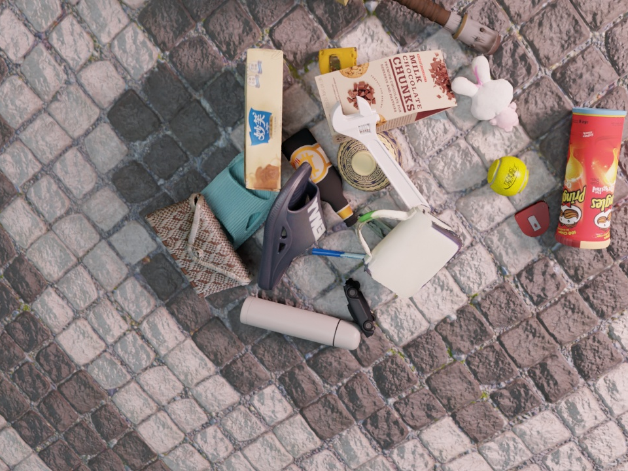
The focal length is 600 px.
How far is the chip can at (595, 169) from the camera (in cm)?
95.4
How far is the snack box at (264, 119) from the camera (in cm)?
95.7
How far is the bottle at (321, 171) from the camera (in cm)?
103.3
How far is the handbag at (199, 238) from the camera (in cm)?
105.4
